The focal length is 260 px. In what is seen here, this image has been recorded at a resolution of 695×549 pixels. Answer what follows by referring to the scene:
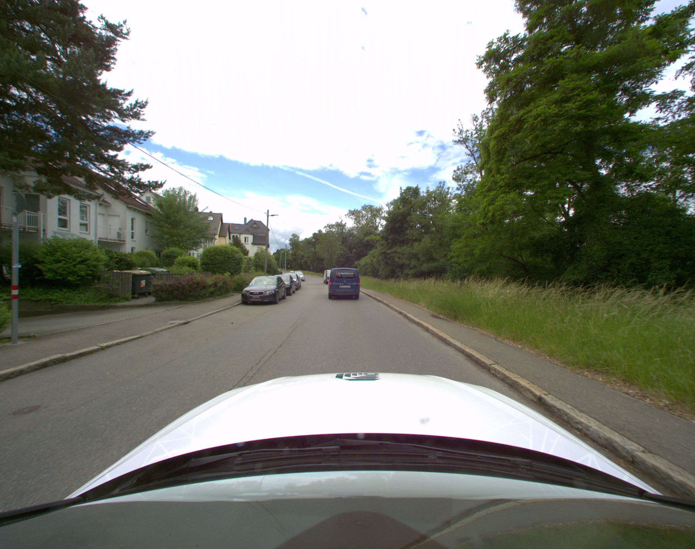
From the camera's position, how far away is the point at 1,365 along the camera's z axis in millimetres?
4378

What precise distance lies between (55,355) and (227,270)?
14626mm

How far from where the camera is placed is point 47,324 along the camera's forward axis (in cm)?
861

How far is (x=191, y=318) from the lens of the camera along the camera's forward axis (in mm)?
9393

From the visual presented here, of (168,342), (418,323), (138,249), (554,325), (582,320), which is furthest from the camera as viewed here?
(138,249)

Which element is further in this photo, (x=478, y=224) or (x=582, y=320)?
(x=478, y=224)

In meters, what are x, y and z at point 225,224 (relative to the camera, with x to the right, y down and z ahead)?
(-29.88, -12.11, 65.71)

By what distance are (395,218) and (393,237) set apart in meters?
1.93

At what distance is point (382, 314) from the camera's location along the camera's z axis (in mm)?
9949

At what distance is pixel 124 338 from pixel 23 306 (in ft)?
5.91

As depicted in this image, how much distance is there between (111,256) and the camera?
45.0 feet

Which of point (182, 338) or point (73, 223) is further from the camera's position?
point (73, 223)

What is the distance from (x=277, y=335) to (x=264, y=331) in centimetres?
67

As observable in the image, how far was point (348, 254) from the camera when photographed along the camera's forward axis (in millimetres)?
61478

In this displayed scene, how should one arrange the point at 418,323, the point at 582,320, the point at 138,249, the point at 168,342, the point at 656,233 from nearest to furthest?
the point at 582,320, the point at 168,342, the point at 418,323, the point at 656,233, the point at 138,249

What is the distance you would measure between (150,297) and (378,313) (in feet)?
39.3

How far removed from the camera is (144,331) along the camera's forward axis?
7275 mm

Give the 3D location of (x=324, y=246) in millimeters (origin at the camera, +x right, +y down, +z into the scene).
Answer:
(-6353, -7825, 75495)

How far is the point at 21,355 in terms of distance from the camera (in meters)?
4.88

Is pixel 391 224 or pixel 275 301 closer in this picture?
pixel 275 301

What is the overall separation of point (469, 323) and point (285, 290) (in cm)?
1148

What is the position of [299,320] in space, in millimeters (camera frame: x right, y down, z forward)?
(-1589, 1517, 8957)

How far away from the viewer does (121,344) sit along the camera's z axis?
20.2 feet
